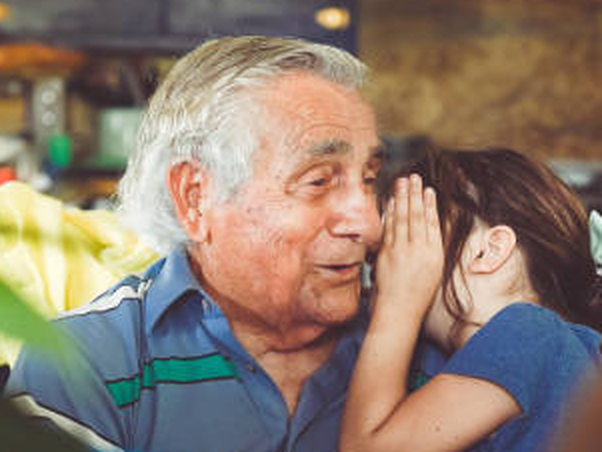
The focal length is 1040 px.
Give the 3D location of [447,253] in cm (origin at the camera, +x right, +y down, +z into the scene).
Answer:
(21, 4, 147)

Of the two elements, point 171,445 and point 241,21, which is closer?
point 171,445

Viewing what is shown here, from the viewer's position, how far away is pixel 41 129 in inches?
177

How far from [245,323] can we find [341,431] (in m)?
0.24

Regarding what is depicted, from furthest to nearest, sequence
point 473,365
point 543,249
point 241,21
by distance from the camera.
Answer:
point 241,21 > point 543,249 > point 473,365

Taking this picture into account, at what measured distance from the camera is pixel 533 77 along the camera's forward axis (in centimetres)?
493

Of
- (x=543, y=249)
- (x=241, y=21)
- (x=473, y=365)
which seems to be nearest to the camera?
(x=473, y=365)

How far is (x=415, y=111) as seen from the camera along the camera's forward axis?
4896 mm

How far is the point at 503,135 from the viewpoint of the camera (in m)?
4.92

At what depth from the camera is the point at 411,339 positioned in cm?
135

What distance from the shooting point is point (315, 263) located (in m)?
1.43

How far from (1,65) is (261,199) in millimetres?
3433

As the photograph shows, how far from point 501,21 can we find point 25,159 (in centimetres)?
227

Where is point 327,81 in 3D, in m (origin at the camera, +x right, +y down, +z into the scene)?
(0.04, -0.21, 1.49)

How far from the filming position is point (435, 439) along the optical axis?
47.4 inches

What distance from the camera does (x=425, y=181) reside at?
1544 millimetres

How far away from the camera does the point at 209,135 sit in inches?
57.5

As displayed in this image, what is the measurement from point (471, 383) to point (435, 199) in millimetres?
340

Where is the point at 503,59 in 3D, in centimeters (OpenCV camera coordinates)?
(96, -79, 492)

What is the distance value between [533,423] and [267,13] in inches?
139

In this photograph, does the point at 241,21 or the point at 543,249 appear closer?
the point at 543,249

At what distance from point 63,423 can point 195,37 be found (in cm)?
355

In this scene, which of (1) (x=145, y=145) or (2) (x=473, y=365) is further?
(1) (x=145, y=145)
